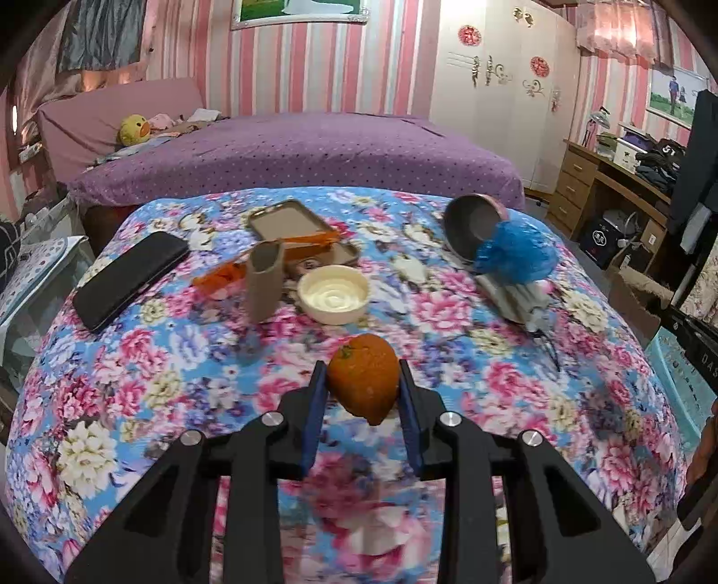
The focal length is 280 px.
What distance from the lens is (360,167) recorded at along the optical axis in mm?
870

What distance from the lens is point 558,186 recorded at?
1.750m

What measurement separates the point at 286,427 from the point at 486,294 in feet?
0.771

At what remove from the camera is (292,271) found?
263 millimetres

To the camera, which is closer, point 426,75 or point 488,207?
point 488,207

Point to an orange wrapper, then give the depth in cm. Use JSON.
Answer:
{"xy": [224, 276], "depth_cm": 23.9}

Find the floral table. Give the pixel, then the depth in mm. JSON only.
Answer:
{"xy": [134, 382], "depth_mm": 151}

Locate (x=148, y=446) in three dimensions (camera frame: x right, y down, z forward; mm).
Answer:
(-137, 98, 119)

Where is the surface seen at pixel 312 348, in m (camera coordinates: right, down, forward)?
(-0.035, 0.039, 0.199)

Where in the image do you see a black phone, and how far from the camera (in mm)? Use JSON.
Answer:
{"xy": [130, 279], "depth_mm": 215}

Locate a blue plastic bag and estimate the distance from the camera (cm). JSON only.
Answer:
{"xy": [515, 256], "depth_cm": 21.6}

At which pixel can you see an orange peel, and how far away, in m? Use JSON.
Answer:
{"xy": [363, 382], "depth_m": 0.101}

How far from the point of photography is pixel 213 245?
0.285 m

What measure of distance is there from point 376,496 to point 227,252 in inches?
10.59

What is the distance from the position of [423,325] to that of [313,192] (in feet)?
0.877

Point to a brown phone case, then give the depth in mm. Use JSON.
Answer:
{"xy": [292, 224], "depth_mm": 322}

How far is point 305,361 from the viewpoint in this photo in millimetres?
191

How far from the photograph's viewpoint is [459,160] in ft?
2.892

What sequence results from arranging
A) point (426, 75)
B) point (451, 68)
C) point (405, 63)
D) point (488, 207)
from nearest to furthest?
1. point (488, 207)
2. point (451, 68)
3. point (426, 75)
4. point (405, 63)

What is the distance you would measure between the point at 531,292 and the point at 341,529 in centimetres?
24.6

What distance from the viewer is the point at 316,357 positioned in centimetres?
19.4

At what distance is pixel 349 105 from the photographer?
2293 millimetres

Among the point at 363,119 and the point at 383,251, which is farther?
the point at 363,119
